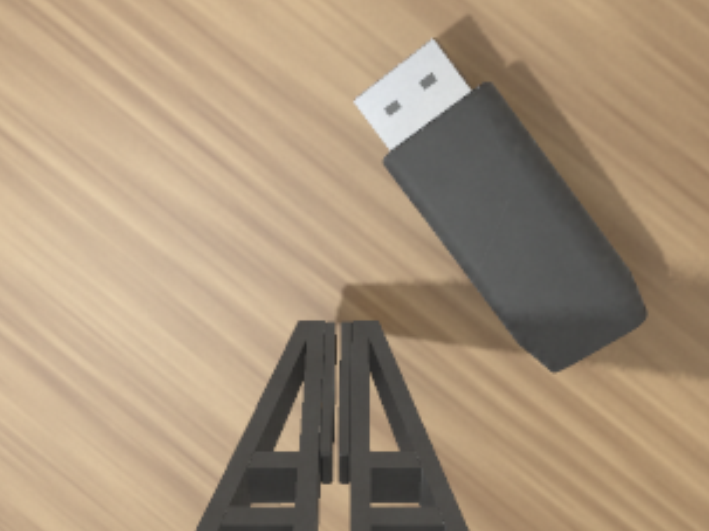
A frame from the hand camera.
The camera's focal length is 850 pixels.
I'd like the distance from the camera to the plug at (501, 209). [cm] Round it. Answer in a sentence.
Looking through the camera, the plug at (501, 209) is about 11 centimeters away.
In this picture, how far from the camera is pixel (209, 281), in cm? Round it. Tell me briefly.
The camera's distance to pixel (209, 281) comes out to 14 centimeters.
i need the depth for pixel (345, 59)
[cm] Round it. Tell me briefly.
Pixel (345, 59) is at a depth of 12 centimeters.
Give the 3D distance separating the plug at (501, 209) and pixel (209, 281). [cm] Round it. Answer in a sentence.
The segment joining the plug at (501, 209) and pixel (209, 281) has a length of 5 centimeters.
Need depth of pixel (69, 429) from the camera. [cm] Round it. Answer in a sentence.
Relative to the camera, pixel (69, 429) sits at a depth of 16 centimeters.
Give an estimate of the distance between pixel (99, 237) and pixel (263, 87). [cm] Round it. Answer in a sentence.
A straight line from pixel (99, 237) to pixel (263, 87) would be 4 centimeters long.
Tell me the distance between pixel (300, 232) and pixel (69, 429). [cm] Round it. Tell me briefly.
The 3D distance between pixel (300, 232) and pixel (69, 429) comes to 6 centimeters.
Measure pixel (38, 345) to pixel (345, 59), straight line. [cm] Round it. Answer in a sentence.
The actual distance between pixel (38, 345) and pixel (345, 59) is close to 8 centimeters.
